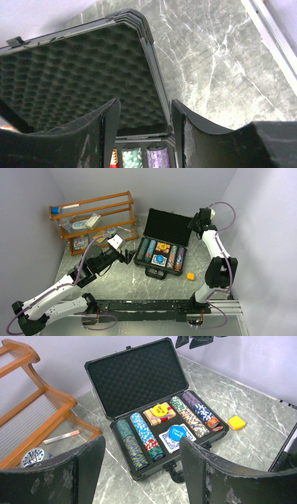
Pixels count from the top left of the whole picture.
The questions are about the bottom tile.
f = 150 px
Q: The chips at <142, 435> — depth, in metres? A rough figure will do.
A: 0.45 metres
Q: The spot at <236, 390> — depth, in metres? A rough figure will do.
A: 0.64 metres
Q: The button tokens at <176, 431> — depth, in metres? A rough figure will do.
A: 0.44 metres
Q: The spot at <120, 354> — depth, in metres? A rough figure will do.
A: 0.53 metres
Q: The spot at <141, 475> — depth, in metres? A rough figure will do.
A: 0.40 metres
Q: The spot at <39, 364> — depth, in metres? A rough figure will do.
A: 0.51 metres
